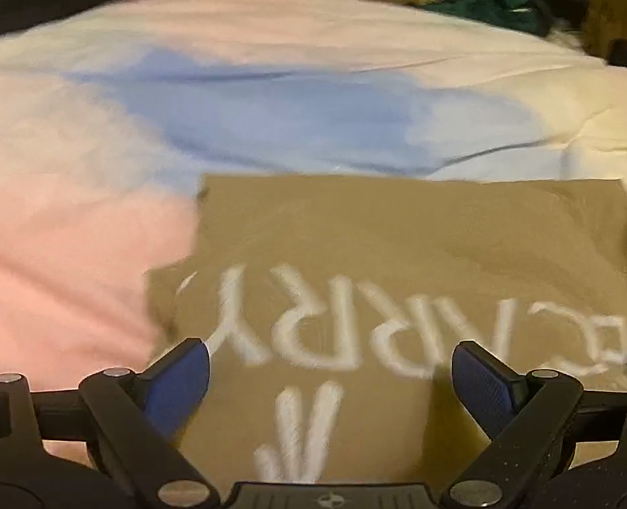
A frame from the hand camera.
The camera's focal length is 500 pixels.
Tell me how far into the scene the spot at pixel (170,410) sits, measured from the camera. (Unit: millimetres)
112
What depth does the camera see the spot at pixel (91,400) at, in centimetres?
8.7
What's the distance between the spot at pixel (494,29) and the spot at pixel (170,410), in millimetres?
749
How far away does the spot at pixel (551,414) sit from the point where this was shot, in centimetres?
8.2
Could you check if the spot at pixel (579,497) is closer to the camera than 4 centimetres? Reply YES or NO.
NO
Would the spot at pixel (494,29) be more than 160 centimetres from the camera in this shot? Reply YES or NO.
NO
